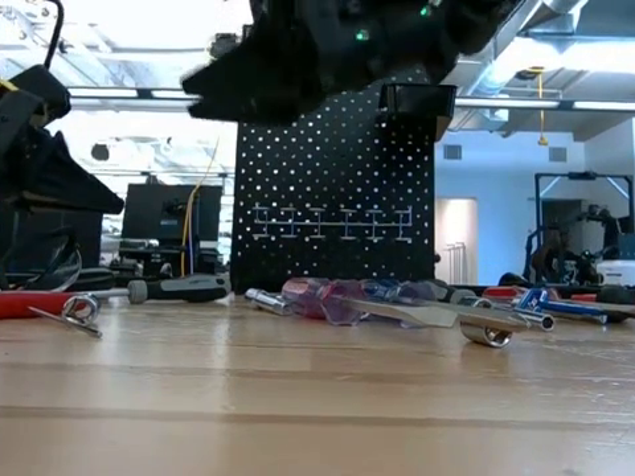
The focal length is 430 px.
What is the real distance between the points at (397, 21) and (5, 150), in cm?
29.6
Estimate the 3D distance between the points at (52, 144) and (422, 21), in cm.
31.4
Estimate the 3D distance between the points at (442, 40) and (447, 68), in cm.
2.2
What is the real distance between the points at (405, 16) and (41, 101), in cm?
27.6
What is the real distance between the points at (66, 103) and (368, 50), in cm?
29.4
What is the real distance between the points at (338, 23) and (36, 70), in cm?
28.3
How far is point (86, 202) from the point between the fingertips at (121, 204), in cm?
3.1
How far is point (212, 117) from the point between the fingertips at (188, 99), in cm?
3.4
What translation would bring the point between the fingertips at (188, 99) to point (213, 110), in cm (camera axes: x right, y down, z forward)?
1.1, -0.2, 3.3
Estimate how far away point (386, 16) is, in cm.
33.2
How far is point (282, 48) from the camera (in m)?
0.275
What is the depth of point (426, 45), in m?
0.346
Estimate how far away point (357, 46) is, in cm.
32.6
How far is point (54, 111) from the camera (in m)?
0.410
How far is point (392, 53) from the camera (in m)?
0.338
